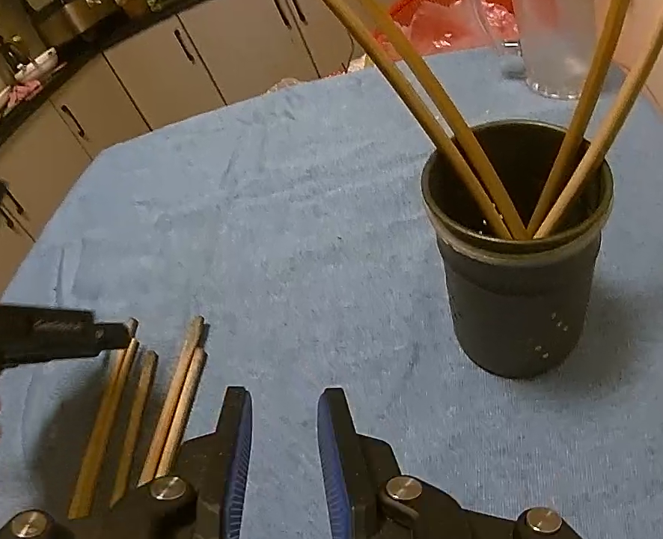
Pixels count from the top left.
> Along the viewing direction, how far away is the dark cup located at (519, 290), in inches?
The depth is 6.4 in.
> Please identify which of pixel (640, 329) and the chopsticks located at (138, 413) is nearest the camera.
The closer one is pixel (640, 329).
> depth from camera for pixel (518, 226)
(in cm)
Around 19.5 cm.
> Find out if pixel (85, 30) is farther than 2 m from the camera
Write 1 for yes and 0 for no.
0
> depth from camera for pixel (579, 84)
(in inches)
13.8 in from the camera.
